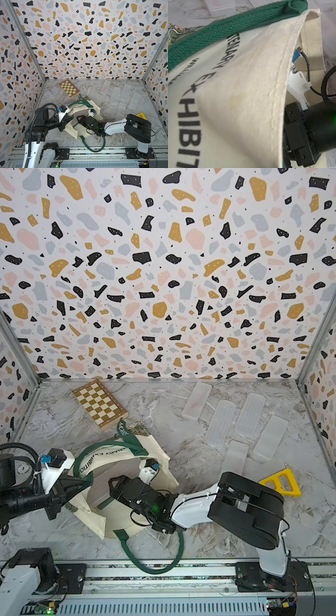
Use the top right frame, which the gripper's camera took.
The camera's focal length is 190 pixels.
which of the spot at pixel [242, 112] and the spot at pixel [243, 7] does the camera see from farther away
spot at pixel [243, 7]
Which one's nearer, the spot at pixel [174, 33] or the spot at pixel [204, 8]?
spot at pixel [174, 33]
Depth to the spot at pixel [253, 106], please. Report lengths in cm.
11.0
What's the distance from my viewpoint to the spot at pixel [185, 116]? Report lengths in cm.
13.5
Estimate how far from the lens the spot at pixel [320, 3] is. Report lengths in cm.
56.5
